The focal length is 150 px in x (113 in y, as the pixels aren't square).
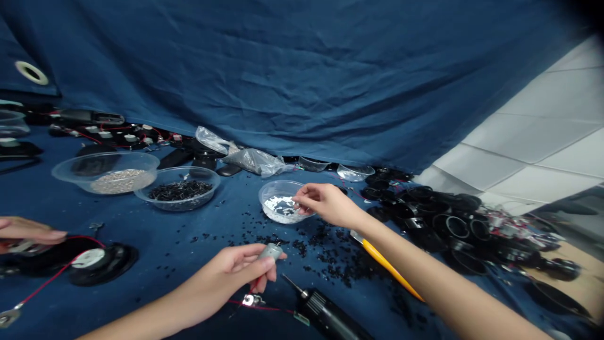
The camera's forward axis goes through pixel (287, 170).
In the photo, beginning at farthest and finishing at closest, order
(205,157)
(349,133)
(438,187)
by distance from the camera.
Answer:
1. (438,187)
2. (349,133)
3. (205,157)

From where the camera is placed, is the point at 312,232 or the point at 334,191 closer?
the point at 334,191

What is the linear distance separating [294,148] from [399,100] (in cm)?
35.6

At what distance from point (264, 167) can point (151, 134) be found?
424 mm

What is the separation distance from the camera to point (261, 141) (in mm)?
538

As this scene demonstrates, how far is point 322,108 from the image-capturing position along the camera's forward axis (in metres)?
0.455

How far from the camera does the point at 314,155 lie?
558mm

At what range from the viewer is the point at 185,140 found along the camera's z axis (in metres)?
0.540

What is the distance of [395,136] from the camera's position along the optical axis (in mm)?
509

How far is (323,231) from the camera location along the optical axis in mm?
329

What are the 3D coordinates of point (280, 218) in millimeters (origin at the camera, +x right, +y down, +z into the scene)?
(-16, 138, 325)

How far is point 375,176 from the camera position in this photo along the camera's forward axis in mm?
598

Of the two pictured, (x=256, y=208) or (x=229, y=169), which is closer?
(x=256, y=208)

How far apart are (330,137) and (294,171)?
0.659ft

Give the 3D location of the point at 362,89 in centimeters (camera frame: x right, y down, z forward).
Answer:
(20.6, -29.6, 41.5)

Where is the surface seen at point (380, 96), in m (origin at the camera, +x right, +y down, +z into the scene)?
(0.262, -0.277, 0.426)

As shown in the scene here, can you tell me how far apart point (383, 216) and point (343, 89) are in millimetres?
474

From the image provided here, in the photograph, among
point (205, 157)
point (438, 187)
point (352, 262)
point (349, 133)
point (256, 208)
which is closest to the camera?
point (352, 262)

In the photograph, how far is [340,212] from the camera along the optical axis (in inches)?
8.66

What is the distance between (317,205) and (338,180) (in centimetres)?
33.5

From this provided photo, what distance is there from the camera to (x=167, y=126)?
1.653ft

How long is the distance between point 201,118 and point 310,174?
44.7 centimetres
